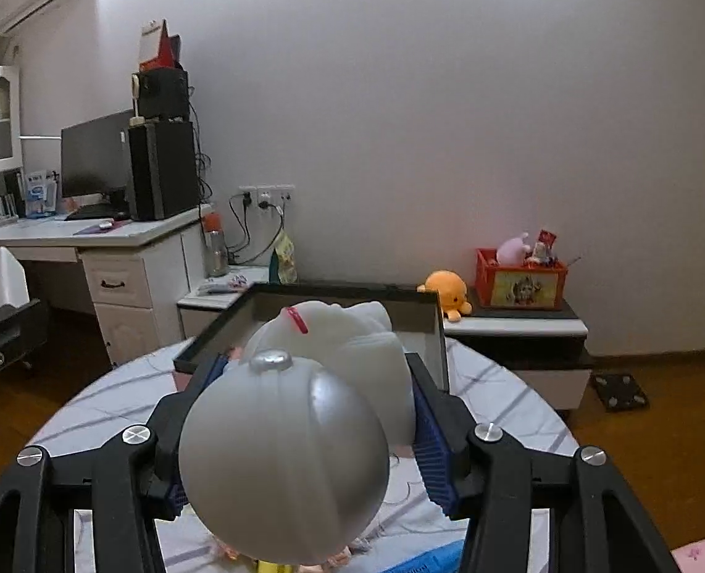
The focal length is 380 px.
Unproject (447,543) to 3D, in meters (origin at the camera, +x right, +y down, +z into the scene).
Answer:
(0.075, 0.188, 0.227)

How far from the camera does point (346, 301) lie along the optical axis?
546mm

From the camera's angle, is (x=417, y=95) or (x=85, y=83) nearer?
(x=417, y=95)

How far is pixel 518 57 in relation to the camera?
1161 mm

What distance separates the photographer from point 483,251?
1.431 m

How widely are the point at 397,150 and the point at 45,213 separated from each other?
1898mm

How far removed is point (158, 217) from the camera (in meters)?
1.232

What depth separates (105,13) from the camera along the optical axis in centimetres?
123.8

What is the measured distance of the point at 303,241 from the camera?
153.5 centimetres

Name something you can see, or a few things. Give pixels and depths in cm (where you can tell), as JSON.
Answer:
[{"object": "desk", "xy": [81, 238], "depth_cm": 106.8}, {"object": "white rounded figurine toy", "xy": [285, 466], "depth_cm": 6.6}, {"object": "dark open box", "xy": [434, 330]}, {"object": "low cabinet", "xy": [520, 336], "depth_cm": 115.6}]

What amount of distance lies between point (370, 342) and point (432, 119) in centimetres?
138.4

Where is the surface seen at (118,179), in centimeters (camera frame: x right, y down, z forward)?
(-99.1, -45.4, 136.0)

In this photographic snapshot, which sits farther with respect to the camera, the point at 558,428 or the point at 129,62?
the point at 129,62

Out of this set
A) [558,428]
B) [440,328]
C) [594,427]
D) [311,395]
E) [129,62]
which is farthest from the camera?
[129,62]

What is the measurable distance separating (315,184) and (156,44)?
849 millimetres

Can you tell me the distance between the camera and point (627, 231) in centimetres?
132.4

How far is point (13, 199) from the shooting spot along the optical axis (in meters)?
1.634

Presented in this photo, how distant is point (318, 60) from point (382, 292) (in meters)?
1.144
